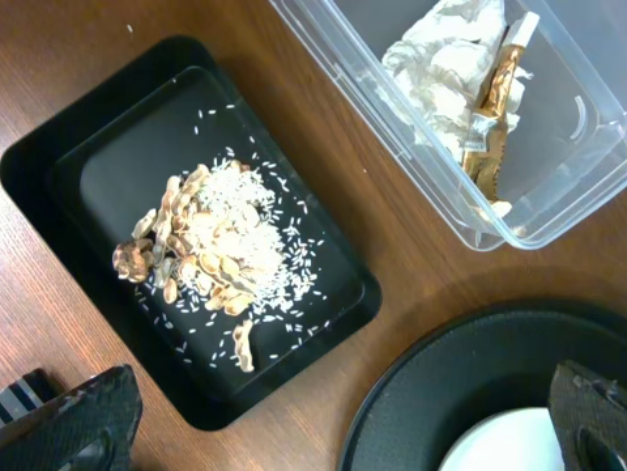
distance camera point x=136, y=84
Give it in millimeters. Approximately 359 millimeters
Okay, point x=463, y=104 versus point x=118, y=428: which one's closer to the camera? Point x=118, y=428
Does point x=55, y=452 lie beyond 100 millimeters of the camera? No
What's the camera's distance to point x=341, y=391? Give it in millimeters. Approximately 379 millimeters
